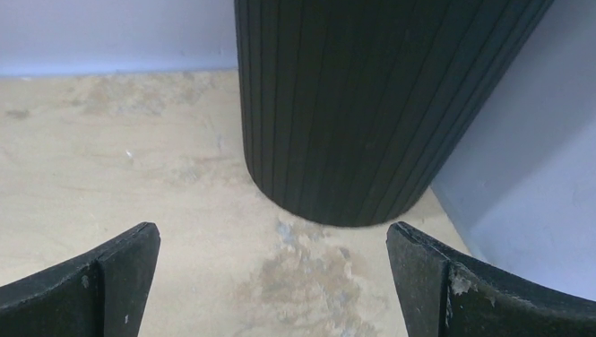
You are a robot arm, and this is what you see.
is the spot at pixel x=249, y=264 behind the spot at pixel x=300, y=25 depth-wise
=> Yep.
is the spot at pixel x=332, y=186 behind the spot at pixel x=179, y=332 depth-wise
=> Yep.
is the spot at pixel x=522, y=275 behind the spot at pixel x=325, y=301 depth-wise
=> Yep.
